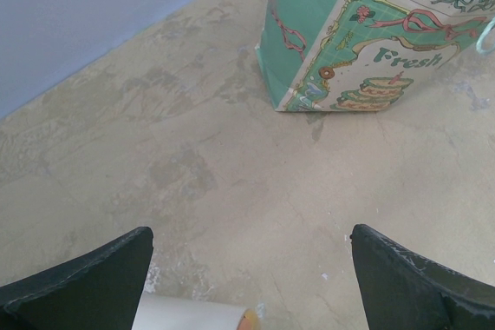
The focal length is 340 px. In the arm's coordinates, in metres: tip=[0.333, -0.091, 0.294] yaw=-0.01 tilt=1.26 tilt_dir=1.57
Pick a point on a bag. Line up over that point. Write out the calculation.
Bag: at (354, 35)
Going straight down, the gripper lands at: (269, 294)
Gap right in the image: about 0.092 m
Gap up in the image: about 0.227 m
Image right, in the arm's axes = (cos(yaw), sin(yaw)) = (cos(-0.01), sin(-0.01)) = (1.000, -0.010)
Image up, in the arm's axes = (-sin(yaw), cos(yaw)) = (0.010, 1.000)
Move = gap right * image right + gap up * image up = 0.092 * (1.000, -0.010) + 0.227 * (0.010, 1.000) = (0.094, 0.226) m
New position = tip + move = (0.333, -0.091) + (0.094, 0.226) = (0.427, 0.135) m
Distance to move = sqrt(0.094^2 + 0.226^2) = 0.245 m
Already lined up (within 0.02 m)? 0.245 >= 0.02, so no
